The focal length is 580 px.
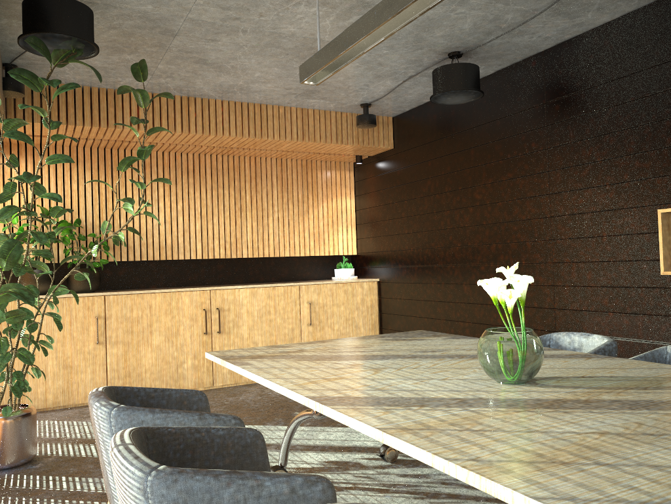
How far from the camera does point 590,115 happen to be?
17.0 feet

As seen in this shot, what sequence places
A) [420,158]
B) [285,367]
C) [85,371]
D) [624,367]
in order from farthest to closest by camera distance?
[420,158] > [85,371] > [285,367] > [624,367]

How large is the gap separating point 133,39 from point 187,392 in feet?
10.9

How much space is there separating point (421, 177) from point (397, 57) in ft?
6.73

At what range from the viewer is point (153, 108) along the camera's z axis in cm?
658

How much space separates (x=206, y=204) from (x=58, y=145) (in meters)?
1.92

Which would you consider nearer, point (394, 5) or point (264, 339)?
point (394, 5)

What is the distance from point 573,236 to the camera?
17.6 ft

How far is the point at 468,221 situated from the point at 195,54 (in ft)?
11.2

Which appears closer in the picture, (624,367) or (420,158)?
(624,367)

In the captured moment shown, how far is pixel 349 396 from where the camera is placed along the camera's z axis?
2483mm

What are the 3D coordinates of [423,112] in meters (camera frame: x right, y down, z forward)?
(1.12, -1.76, 7.36)

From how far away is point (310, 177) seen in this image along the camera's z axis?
8640 mm

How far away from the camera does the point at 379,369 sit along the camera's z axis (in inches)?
121

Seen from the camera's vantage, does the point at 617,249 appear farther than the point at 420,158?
No

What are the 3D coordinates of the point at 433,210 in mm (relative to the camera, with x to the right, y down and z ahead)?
(1218, -509, 7224)

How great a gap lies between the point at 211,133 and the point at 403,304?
11.0 feet

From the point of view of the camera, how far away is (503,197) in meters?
6.14

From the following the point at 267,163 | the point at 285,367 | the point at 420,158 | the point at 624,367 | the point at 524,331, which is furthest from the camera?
the point at 267,163

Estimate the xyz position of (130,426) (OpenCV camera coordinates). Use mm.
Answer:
(-865, 738, 2455)

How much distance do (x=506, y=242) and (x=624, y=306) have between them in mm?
1472

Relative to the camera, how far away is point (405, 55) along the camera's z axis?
5.63 m

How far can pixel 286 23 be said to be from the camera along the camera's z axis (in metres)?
4.80
